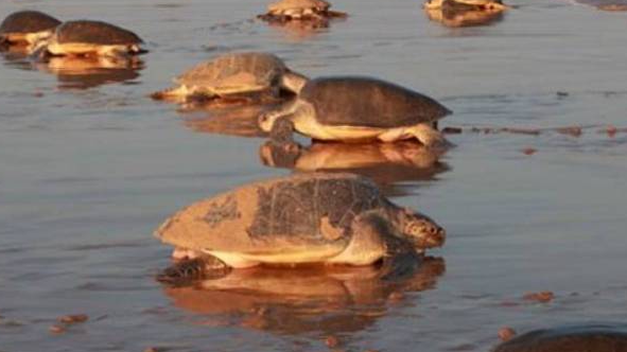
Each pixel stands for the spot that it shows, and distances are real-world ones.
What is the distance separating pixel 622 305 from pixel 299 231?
165cm

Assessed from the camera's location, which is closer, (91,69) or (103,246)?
(103,246)

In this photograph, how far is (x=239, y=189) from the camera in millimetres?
8525

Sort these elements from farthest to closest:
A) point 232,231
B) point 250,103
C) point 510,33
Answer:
point 510,33 → point 250,103 → point 232,231

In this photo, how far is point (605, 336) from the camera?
530 centimetres

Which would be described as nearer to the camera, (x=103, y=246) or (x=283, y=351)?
(x=283, y=351)

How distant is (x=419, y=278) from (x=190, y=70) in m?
7.02

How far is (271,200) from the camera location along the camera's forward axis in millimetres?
8319

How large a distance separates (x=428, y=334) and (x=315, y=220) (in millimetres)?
1312

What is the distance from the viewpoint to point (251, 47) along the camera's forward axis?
18569 millimetres

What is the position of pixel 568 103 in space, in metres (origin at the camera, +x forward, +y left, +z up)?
(13.40, -2.01, 0.57)

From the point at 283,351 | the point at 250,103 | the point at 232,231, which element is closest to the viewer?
the point at 283,351

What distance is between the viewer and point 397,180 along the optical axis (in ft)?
35.5

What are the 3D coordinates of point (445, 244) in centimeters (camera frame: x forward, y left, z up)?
(882, -68, -36)

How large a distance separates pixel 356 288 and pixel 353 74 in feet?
25.8

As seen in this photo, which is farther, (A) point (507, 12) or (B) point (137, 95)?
(A) point (507, 12)

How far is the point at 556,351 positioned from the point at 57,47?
43.3 feet

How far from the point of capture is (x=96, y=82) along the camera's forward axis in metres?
16.1

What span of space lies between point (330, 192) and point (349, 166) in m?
3.04

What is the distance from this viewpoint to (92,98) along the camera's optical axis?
14.9 meters

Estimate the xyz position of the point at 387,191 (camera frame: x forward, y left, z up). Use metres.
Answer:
(10.49, -0.46, -0.10)

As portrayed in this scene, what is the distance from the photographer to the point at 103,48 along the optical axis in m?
17.7

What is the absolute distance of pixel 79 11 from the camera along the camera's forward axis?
917 inches
